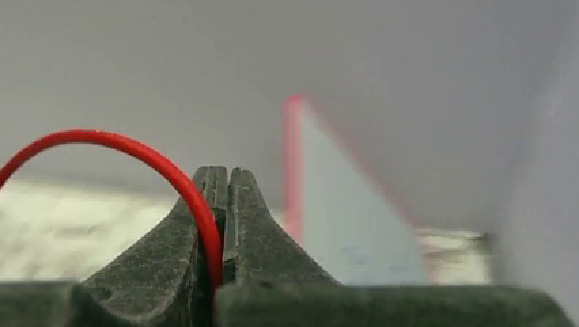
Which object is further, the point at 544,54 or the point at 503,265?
the point at 503,265

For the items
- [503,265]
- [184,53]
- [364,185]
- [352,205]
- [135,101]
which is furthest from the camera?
[503,265]

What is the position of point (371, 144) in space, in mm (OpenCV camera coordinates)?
(111, -28, 819)

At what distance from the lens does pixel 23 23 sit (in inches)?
29.13

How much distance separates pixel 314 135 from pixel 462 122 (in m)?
0.25

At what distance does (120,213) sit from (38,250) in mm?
122

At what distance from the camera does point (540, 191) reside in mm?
826

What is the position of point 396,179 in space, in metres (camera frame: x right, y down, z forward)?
(0.150, 0.021, 0.853)

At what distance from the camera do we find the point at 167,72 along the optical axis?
30.36 inches

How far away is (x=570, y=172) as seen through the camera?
2.481ft

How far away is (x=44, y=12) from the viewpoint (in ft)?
2.39

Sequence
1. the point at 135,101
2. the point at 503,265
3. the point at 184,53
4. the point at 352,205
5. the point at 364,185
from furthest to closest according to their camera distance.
the point at 503,265, the point at 135,101, the point at 184,53, the point at 364,185, the point at 352,205

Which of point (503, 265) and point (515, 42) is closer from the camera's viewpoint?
point (515, 42)

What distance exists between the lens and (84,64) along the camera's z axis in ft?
2.54

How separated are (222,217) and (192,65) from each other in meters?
0.68

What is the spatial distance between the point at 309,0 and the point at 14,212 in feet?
1.66

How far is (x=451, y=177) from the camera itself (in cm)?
84.5

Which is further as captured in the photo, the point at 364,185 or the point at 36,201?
the point at 36,201

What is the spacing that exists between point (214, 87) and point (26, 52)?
261mm

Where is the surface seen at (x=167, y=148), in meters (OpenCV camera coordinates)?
(-0.177, -0.022, 0.849)

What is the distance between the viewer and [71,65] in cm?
77.4

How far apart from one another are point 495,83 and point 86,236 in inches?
22.65

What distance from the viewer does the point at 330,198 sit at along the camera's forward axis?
1.942 ft
